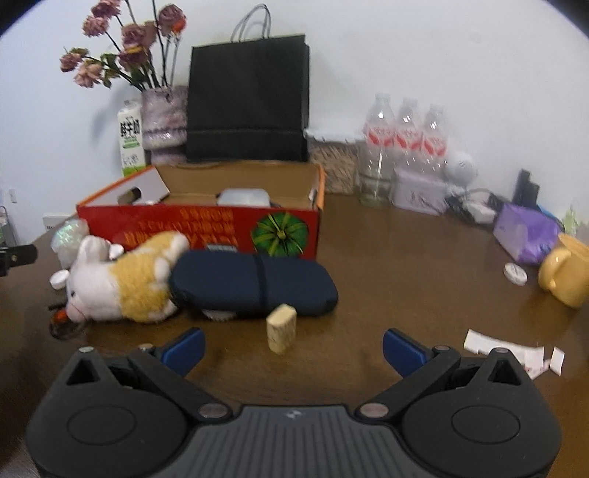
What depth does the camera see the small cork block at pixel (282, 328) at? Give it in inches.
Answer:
About 7.5 inches from the camera.
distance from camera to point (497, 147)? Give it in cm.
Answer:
Somewhere near 50.1 centimetres.
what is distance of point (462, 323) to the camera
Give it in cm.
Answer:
I'd say 23.4 centimetres.
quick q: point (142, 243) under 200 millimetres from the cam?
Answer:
nope
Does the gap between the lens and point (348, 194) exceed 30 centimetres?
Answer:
yep
